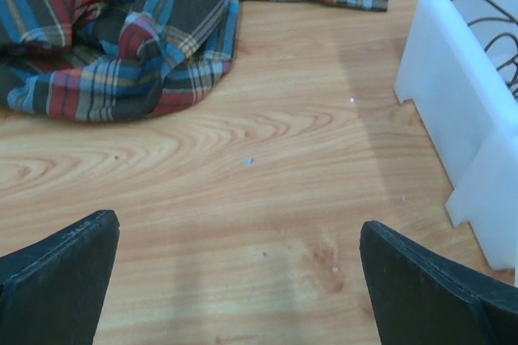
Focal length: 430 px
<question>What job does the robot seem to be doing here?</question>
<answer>Unclear; perhaps tidying or handling the cloth</answer>
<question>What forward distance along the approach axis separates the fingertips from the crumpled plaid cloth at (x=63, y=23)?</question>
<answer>7.0 inches</answer>
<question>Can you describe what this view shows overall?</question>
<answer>A wooden surface with a light grain fills most of the view, with crumpled plaid fabric at the top left and part of a white container holding dark, wire-like strands at the right. Two dark gripper fingers reach in from the bottom corners. The middle of the surface is mostly bare apart from a few tiny specks.</answer>
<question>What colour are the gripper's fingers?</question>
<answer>Black or very dark grey</answer>
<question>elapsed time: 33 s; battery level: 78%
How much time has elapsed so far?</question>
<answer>33 s</answer>
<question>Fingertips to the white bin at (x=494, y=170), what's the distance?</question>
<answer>4.5 inches</answer>
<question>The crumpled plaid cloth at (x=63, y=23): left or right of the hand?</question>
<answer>left</answer>
